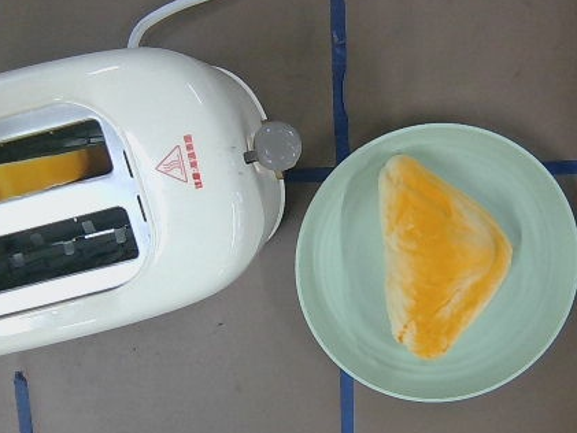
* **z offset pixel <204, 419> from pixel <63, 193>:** 6.7 in
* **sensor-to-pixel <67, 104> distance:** 11.9 in
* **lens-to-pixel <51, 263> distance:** 14.7 in
